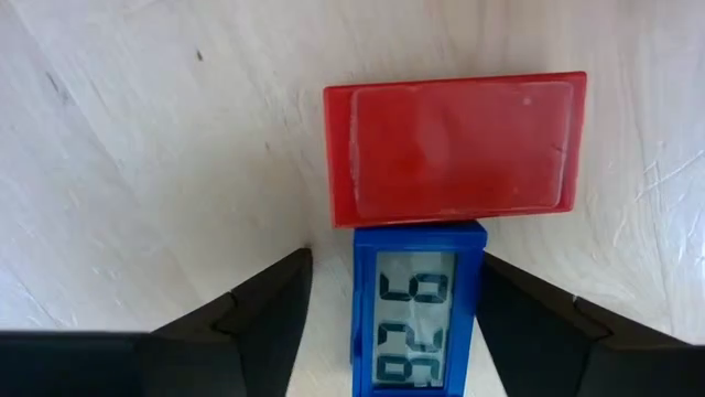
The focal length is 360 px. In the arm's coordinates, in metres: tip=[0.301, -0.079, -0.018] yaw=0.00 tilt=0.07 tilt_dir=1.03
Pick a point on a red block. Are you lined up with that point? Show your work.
Red block: pixel (454, 149)
Going straight down, the gripper lands at: (388, 264)
Offset right in the picture ≈ 0.011 m
Offset up in the picture ≈ 0.038 m
Picture right, in the arm's axes = (cos(yaw), sin(yaw)) = (cos(0.00), sin(0.00)) = (1.000, 0.000)
Picture up, in the arm's axes = (-sin(yaw), cos(yaw)) = (0.000, 1.000)
Move = offset right × picture right + offset up × picture up = 0.011 × (1.000, 0.000) + 0.038 × (0.000, 1.000) = (0.011, 0.038) m
New position = tip + move = (0.301, -0.079) + (0.011, 0.038) = (0.312, -0.041) m
Length of the move = √(0.011² + 0.038²) = 0.040 m
Lined up (within 0.02 m)? 0.040 ≥ 0.02, so no
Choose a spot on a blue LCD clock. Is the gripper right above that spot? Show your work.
Blue LCD clock: pixel (416, 314)
Going straight down, the gripper lands at: (388, 264)
Offset right in the picture ≈ 0.006 m
Offset up in the picture ≈ -0.006 m
Picture right, in the arm's axes = (cos(yaw), sin(yaw)) = (cos(0.00), sin(0.00)) = (1.000, 0.000)
Picture up, in the arm's axes = (-sin(yaw), cos(yaw)) = (0.000, 1.000)
Move = offset right × picture right + offset up × picture up = 0.006 × (1.000, 0.000) + (-0.006) × (0.000, 1.000) = (0.006, -0.006) m
New position = tip + move = (0.301, -0.079) + (0.006, -0.006) = (0.307, -0.085) m
Length of the move = √(0.006² + (-0.006)²) = 0.008 m
Lined up (within 0.02 m)? 0.008 < 0.02, so yes
